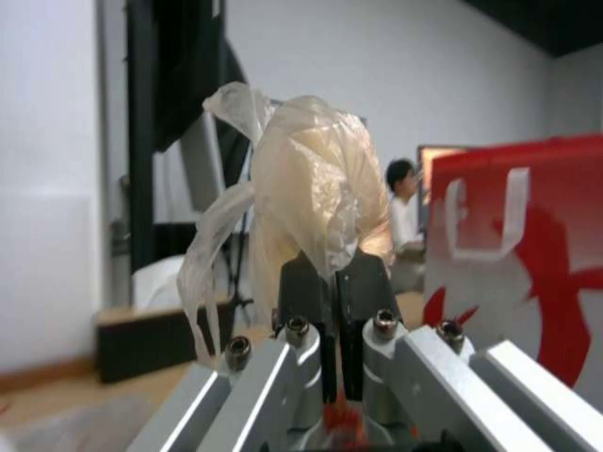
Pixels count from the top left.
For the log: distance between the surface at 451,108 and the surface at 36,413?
Looks like 4145mm.

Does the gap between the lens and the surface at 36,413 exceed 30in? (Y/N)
N

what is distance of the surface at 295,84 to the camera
Estimated at 2686mm.

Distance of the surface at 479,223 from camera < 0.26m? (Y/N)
N

